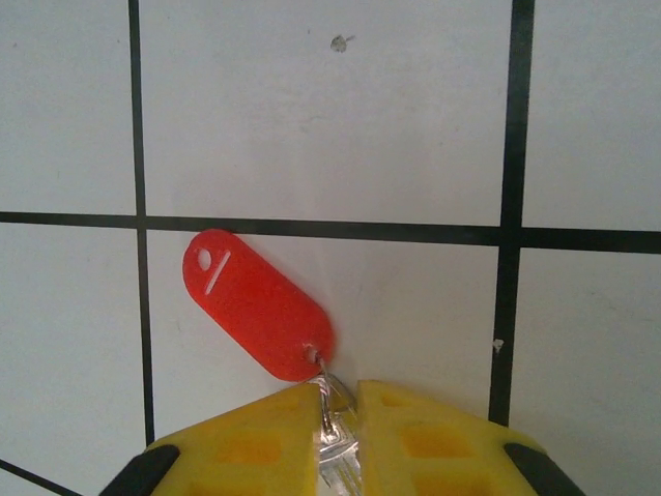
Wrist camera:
- Which has the lower depth value, the spot at pixel (39,69) or the spot at pixel (277,204)?
= spot at pixel (277,204)
- Need to know the nearer one: the keys at pixel (256,301) or the spot at pixel (49,141).
= keys at pixel (256,301)
- Tell me if the spot at pixel (543,111) is farther away than the spot at pixel (142,46).
= No.
- Compute the depth of the spot at pixel (630,404) in camera coordinates. (in cm) Leave out the unit.
= 7.4
